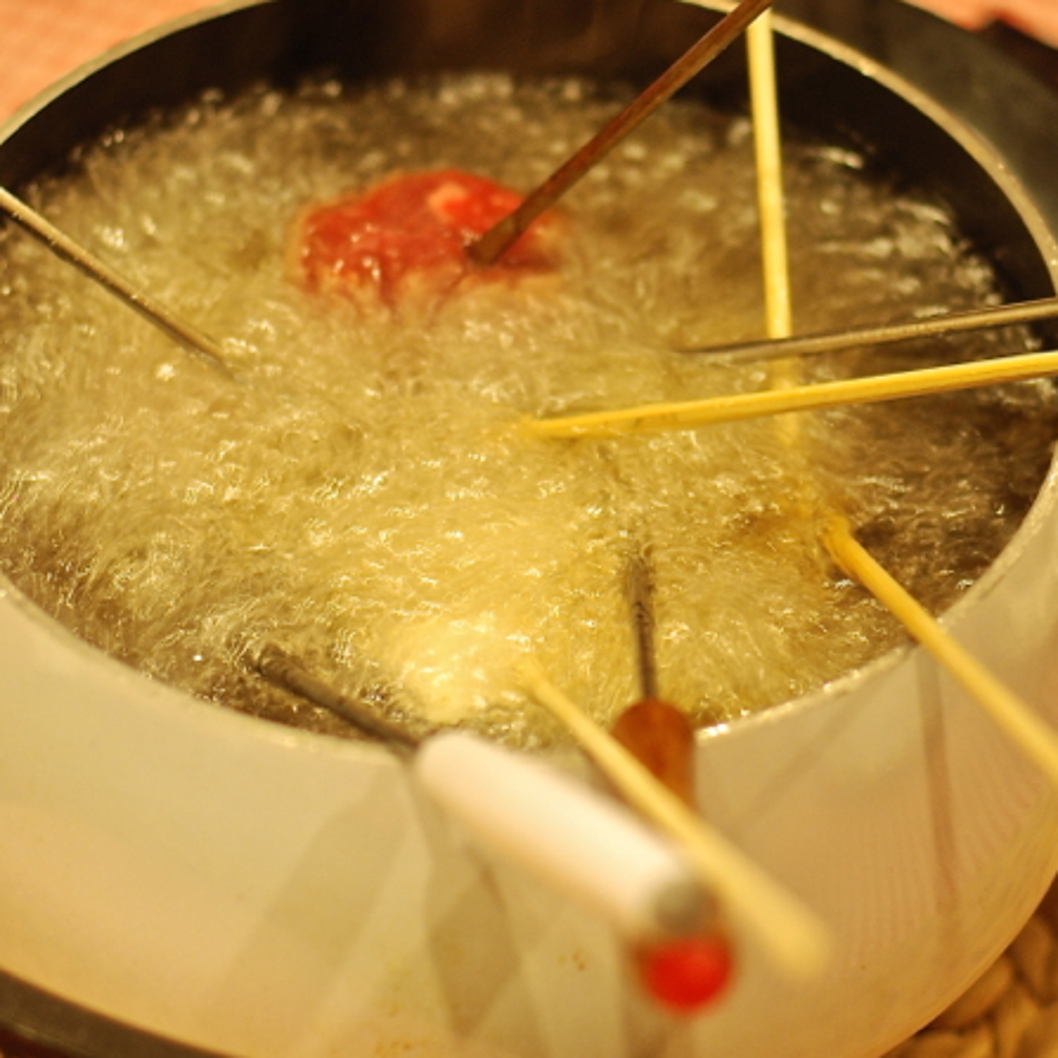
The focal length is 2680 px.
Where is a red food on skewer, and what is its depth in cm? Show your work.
Location: (415, 237)
Endpoints: (292, 249), (562, 223)
Apparent size = √((562 − 292)² + (249 − 223)²) = 271 px
Physical size ≈ 4.9 cm
Distance = focal length × physical size / apparent size = 2680 × 4.9 / 271 = 48.5 cm
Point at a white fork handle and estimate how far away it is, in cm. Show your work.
Location: (564, 834)
Endpoints: (420, 746), (706, 919)
Apparent size = √((706 − 420)² + (919 − 746)²) = 334 px
Physical size ≈ 3.9 cm
Distance = focal length × physical size / apparent size = 2680 × 3.9 / 334 = 31.3 cm
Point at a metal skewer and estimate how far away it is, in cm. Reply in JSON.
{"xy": [746, 8], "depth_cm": 44.1}
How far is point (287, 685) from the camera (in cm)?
40.7
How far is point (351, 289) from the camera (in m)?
0.478
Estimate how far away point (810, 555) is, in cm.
43.3
